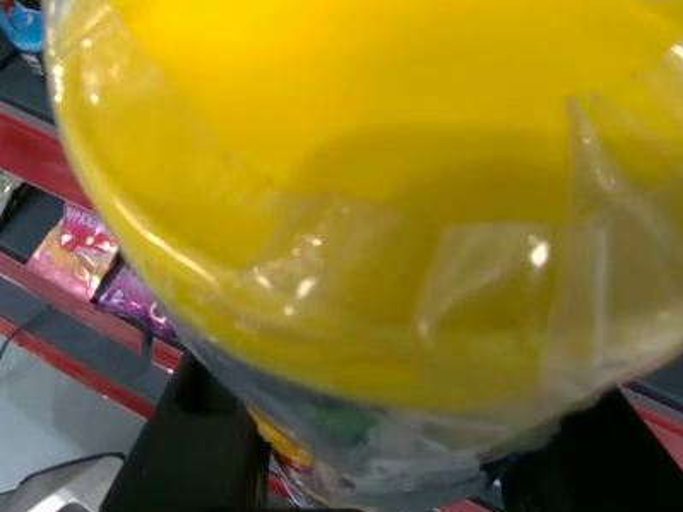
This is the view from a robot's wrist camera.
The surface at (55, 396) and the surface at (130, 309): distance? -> 573mm
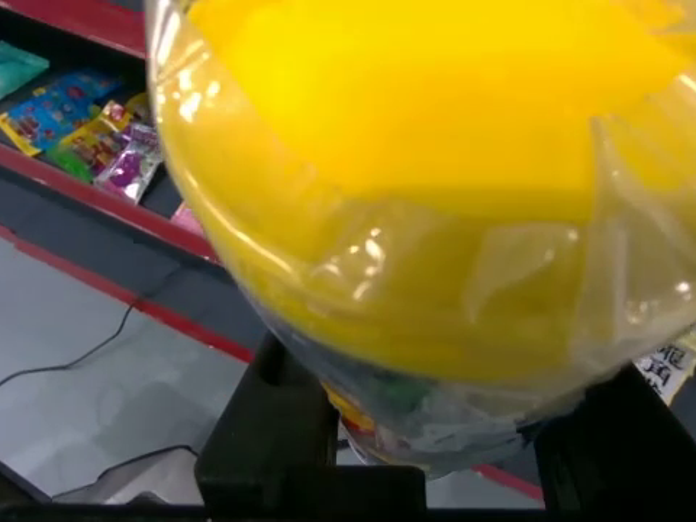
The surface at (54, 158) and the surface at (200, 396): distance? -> 612mm
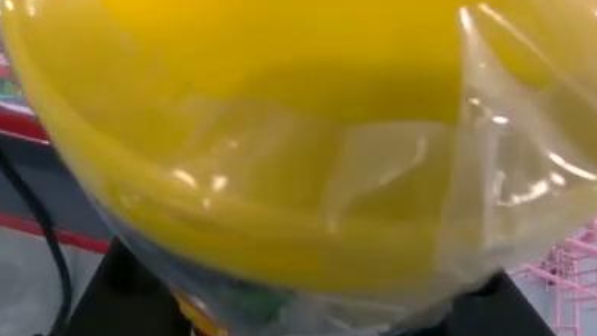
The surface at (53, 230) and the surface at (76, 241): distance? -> 56mm
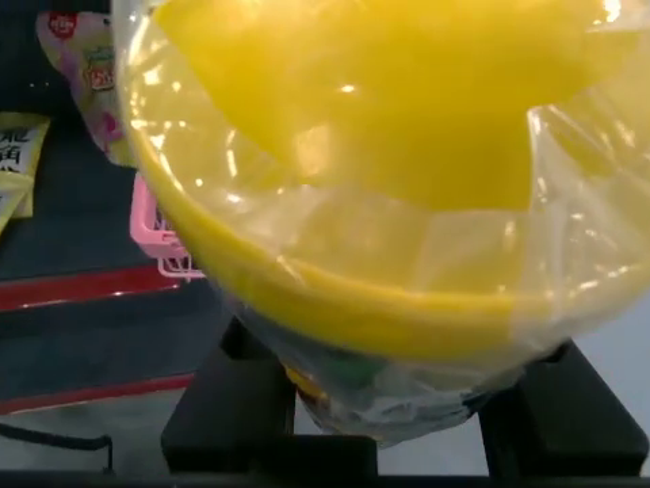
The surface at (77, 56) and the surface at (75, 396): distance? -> 699mm
